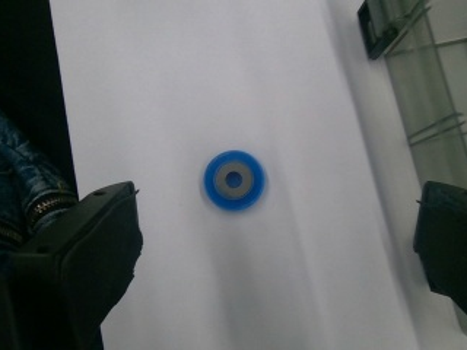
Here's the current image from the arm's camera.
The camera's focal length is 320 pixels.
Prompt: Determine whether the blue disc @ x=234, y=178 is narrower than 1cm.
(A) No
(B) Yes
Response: A

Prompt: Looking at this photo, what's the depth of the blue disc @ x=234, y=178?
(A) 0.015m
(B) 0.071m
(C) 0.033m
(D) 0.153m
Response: D

